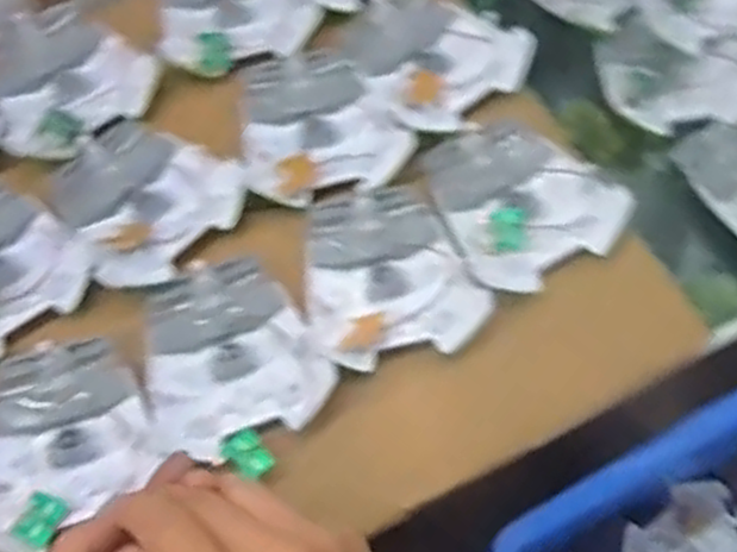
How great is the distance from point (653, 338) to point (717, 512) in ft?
0.78

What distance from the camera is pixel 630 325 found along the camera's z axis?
514mm

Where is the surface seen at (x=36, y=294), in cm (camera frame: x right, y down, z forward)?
(-18.8, 1.0, 52.5)

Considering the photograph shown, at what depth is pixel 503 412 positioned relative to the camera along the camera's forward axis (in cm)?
50.4

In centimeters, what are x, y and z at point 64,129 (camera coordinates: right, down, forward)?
(-18.4, -8.9, 56.1)

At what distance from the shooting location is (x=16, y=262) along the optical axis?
547 millimetres

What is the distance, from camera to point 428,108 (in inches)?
22.62

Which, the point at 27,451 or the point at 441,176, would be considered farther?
the point at 441,176

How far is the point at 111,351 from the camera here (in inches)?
20.35

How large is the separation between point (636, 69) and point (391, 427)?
0.28 m

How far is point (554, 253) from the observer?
0.53 m

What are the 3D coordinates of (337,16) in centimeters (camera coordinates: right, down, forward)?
(-2.0, -17.1, 60.1)

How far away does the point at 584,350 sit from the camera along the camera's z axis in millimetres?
515

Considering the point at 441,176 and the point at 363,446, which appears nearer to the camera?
the point at 363,446

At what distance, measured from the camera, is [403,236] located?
1.782 feet

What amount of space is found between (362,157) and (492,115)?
0.09m

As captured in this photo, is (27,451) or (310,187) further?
(310,187)

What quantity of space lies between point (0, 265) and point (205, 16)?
0.704 feet

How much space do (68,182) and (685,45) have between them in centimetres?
40.2

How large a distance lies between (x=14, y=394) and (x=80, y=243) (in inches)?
3.67

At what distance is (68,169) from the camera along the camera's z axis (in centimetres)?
56.5
